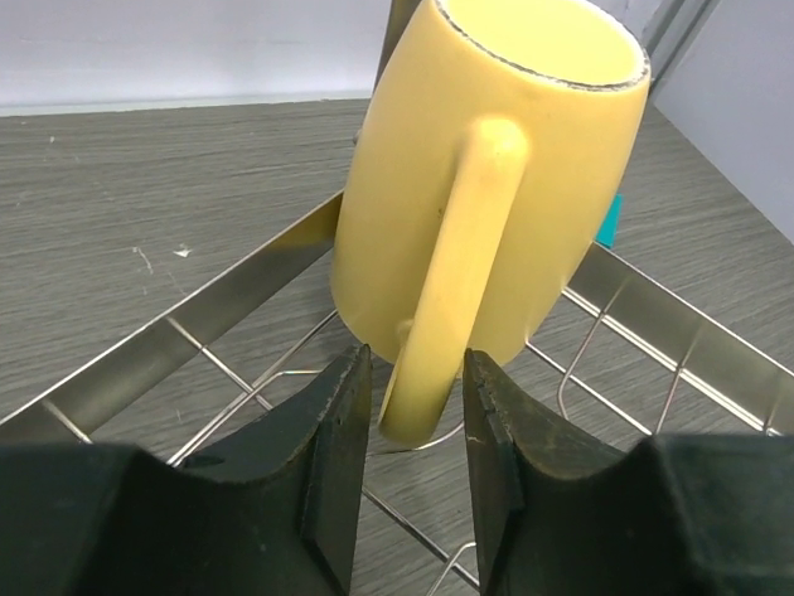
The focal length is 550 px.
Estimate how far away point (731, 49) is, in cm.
43.8
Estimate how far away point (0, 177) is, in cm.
25.0
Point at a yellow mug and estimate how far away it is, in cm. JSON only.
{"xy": [493, 149], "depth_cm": 11.9}
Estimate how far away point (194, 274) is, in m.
0.246
